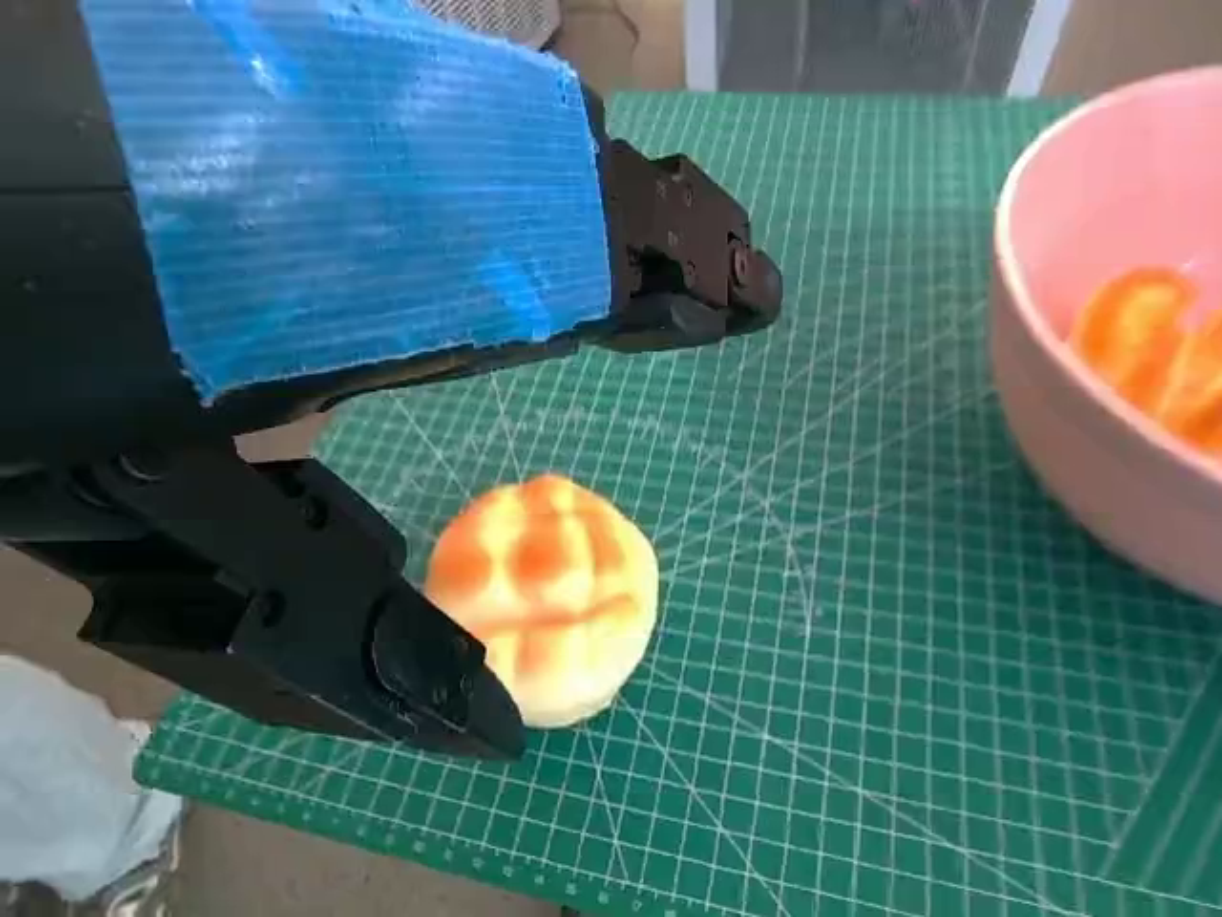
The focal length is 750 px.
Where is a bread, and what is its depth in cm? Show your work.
Pixel: (541, 568)
Edges: (482, 495), (625, 681)
Apparent size = sqrt((625 - 482)^2 + (681 - 495)^2) = 235 px
True size: about 7.4 cm
Depth = focal length * true size / apparent size = 750 * 7.4 / 235 = 23.6 cm
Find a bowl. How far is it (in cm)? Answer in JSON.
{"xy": [1114, 191], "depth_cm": 26.4}
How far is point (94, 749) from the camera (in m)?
0.805
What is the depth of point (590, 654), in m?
0.212
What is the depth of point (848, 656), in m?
0.243
